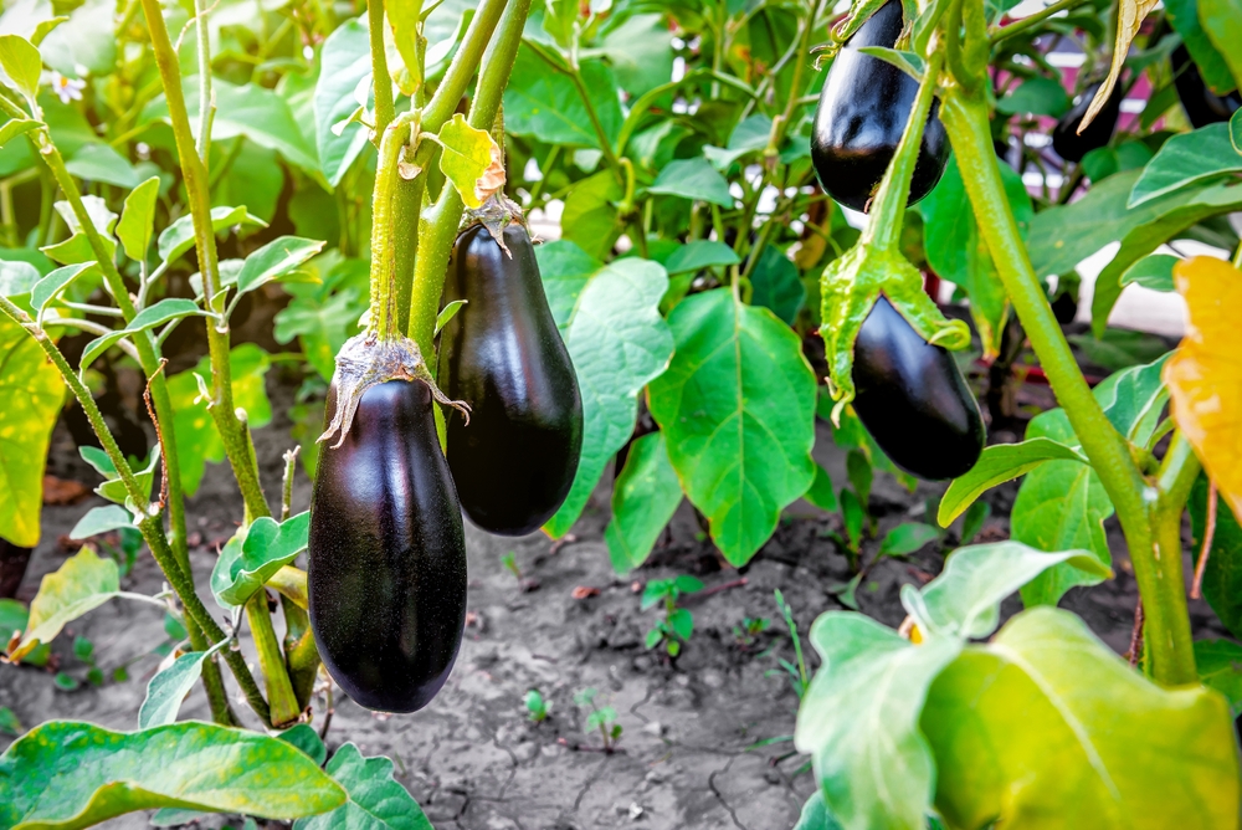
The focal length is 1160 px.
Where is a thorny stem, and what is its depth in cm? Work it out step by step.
Position in the image: (1074, 393)
Edge pixels: (970, 0), (1194, 681)
Apparent size = sqrt((1194 - 970)^2 + (681 - 0)^2) = 717 px
Physical size: about 39.9 cm
Depth = focal length * physical size / apparent size = 1160 * 39.9 / 717 = 64.6 cm
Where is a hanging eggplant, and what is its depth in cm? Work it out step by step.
Position in the image: (508, 387)
Edge pixels: (481, 225), (523, 533)
Apparent size = sqrt((523 - 481)^2 + (533 - 225)^2) = 311 px
Physical size: about 18.8 cm
Depth = focal length * physical size / apparent size = 1160 * 18.8 / 311 = 70.1 cm
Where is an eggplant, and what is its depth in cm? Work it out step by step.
Position in the image: (386, 552)
Edge pixels: (384, 383), (389, 711)
Apparent size = sqrt((389 - 384)^2 + (711 - 383)^2) = 328 px
Physical size: about 17.3 cm
Depth = focal length * physical size / apparent size = 1160 * 17.3 / 328 = 61.2 cm
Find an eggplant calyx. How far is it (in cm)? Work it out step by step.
Position in the image: (858, 302)
Edge pixels: (825, 351), (920, 273)
Apparent size = sqrt((920 - 825)^2 + (351 - 273)^2) = 123 px
Physical size: about 6.6 cm
Depth = focal length * physical size / apparent size = 1160 * 6.6 / 123 = 62.2 cm
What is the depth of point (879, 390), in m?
0.623
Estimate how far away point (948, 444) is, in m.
0.634
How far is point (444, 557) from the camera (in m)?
0.615
